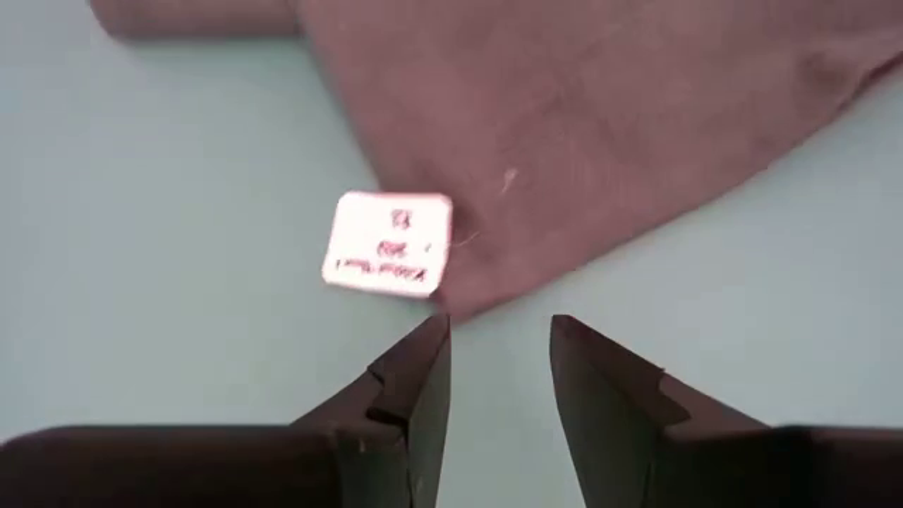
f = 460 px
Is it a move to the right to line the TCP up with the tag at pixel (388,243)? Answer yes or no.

No.

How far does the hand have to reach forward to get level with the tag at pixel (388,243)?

Roughly 2.9 in.

